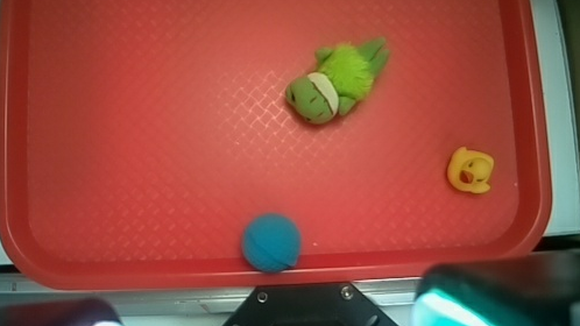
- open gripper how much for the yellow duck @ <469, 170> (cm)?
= 3.0
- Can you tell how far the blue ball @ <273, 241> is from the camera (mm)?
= 255
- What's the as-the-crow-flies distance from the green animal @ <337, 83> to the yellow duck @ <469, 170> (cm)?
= 11.5
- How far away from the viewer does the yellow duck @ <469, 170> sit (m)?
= 0.275
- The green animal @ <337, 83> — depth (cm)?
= 26.7
